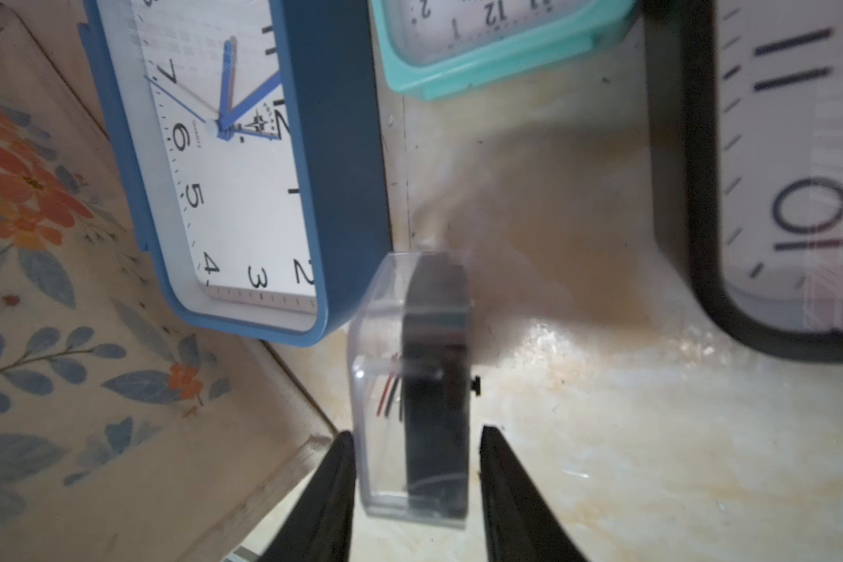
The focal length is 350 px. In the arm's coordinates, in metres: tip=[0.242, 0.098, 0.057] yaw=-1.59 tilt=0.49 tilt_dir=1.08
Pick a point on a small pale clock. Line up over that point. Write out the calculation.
Small pale clock: at (224, 37)
Where the gripper would land: (412, 457)
Gap right in the picture ≈ -0.082 m
Gap up in the picture ≈ 0.110 m
Picture right, in the arm's axes = (cos(yaw), sin(yaw)) = (cos(-1.59), sin(-1.59)) = (-0.019, -1.000)
Picture up, in the arm's axes = (-sin(yaw), cos(yaw)) = (1.000, -0.019)
Move = gap right * picture right + gap up * picture up = -0.082 * (-0.019, -1.000) + 0.110 * (1.000, -0.019) = (0.112, 0.080) m
Goal = tip + move = (0.242, 0.098) + (0.112, 0.080) = (0.354, 0.178) m
Distance to move = sqrt(0.112^2 + 0.080^2) = 0.138 m
Lined up before the move (within 0.02 m)? 0.138 >= 0.02, so no
